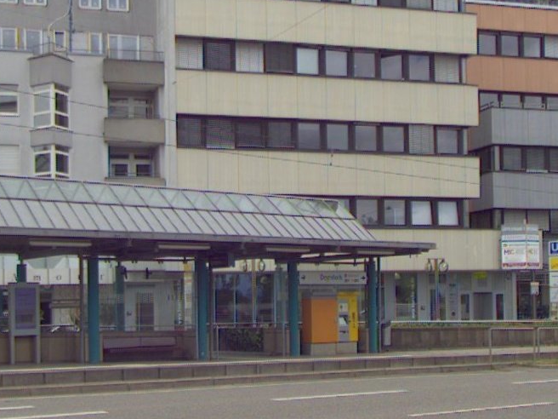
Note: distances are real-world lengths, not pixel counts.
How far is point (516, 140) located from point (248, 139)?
19.6m

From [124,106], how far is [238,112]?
7.88m

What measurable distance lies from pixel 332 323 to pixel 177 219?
6.27m

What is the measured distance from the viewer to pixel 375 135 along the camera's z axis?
4637 centimetres

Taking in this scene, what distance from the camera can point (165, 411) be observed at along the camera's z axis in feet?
37.6

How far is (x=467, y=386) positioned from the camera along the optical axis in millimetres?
15169

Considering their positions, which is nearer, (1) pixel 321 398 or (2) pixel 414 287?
(1) pixel 321 398

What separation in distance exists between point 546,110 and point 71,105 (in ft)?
99.3

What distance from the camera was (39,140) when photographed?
40.2 m

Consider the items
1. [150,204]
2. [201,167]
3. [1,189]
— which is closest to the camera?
[1,189]

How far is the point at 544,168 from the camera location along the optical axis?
54.7 meters

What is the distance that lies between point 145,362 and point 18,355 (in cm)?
351

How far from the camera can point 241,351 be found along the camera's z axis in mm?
26915

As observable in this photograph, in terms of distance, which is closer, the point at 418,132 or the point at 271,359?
the point at 271,359

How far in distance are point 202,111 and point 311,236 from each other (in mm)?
19646

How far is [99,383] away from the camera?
15305mm

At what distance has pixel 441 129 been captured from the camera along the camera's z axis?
50.2 metres

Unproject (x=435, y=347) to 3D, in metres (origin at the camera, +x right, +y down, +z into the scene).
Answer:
(5.32, 4.58, 29.23)

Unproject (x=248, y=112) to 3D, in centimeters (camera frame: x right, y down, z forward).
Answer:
(-163, -471, 4346)

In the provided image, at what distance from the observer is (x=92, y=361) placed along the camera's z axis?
21275mm

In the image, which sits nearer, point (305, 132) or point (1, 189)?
point (1, 189)

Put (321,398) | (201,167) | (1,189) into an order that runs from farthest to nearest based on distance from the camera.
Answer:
(201,167) > (1,189) > (321,398)

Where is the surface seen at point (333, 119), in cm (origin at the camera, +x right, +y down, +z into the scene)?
(277, -452, 4541)
